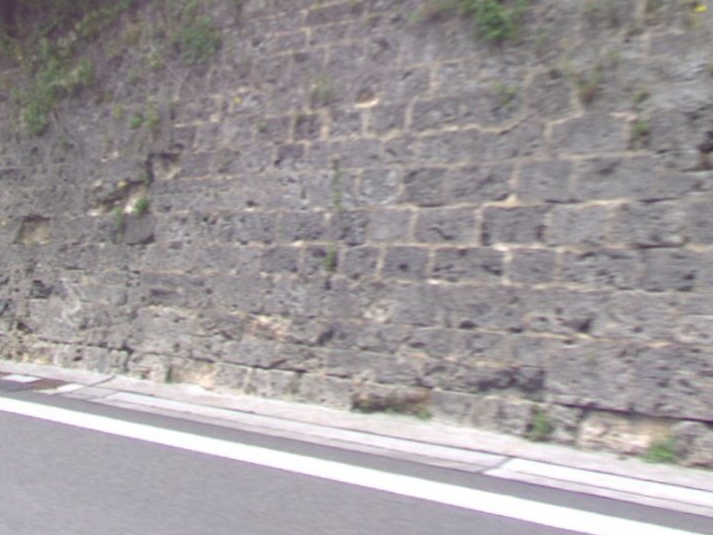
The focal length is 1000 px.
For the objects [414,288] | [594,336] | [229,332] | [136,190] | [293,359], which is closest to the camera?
[594,336]

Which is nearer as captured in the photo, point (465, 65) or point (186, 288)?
point (465, 65)

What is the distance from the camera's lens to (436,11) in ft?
25.2

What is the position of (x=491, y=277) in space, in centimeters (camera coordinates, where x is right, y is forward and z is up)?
(93, 689, -7)

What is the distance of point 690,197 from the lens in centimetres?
617

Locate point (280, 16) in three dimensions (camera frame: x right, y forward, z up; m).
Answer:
(-0.69, 8.97, 2.21)

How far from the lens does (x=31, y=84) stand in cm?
1130

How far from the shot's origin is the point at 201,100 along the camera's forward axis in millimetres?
9413

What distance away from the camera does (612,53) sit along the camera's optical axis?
666 centimetres

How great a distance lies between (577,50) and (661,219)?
4.44 feet

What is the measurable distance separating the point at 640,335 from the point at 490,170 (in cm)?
166

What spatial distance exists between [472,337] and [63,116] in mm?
6115

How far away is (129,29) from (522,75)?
16.8ft

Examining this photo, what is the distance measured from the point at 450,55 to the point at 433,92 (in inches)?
12.0

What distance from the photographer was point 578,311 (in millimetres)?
6464

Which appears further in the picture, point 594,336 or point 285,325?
point 285,325

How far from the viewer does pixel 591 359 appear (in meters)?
6.32

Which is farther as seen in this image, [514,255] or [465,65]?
[465,65]

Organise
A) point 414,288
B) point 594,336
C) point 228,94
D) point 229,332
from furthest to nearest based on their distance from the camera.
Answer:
1. point 228,94
2. point 229,332
3. point 414,288
4. point 594,336

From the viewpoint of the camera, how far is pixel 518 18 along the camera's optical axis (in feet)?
23.5

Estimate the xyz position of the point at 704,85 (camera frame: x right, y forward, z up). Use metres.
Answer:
(2.18, 6.24, 1.11)

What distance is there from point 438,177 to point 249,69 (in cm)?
253

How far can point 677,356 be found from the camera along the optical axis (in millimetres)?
6012
